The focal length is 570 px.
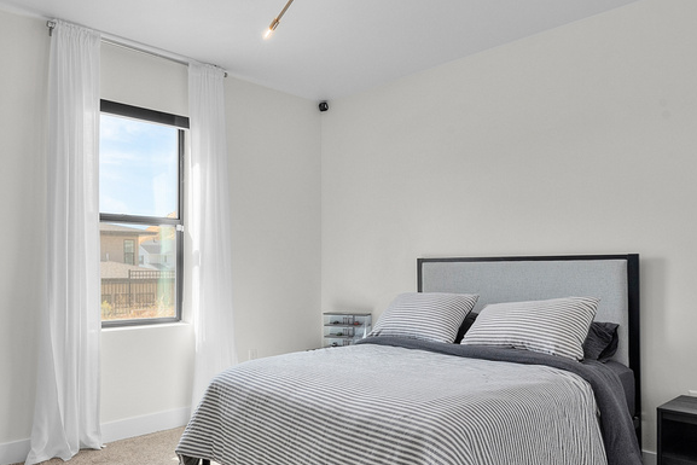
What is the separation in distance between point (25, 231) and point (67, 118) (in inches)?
28.1

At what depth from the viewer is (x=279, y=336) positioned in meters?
4.65

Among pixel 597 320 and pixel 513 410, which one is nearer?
pixel 513 410

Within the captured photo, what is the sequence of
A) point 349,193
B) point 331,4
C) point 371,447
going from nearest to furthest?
point 371,447 < point 331,4 < point 349,193

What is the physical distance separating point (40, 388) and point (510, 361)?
2600mm

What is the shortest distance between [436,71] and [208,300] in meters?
2.39

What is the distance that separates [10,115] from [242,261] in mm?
1941

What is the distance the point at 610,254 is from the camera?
360cm

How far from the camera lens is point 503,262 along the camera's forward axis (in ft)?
12.9

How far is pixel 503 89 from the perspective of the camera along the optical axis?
4109 mm

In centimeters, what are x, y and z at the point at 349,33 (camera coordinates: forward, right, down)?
(373, -2, -125)

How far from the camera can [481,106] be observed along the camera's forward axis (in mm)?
4214

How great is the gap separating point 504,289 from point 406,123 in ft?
5.00

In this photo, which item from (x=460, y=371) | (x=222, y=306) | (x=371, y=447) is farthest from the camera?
(x=222, y=306)

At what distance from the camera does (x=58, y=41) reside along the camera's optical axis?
3.22 meters

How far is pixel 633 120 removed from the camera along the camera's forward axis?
11.8ft

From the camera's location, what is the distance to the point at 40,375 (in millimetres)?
3035

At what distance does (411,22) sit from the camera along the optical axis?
3.65 meters

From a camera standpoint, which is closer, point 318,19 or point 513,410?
point 513,410

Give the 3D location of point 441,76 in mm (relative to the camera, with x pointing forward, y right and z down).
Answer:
(4442, 647, -1137)

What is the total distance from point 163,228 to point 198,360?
3.19ft

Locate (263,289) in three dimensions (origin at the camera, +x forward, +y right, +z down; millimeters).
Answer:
(4536, -700, 464)

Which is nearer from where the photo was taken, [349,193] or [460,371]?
[460,371]
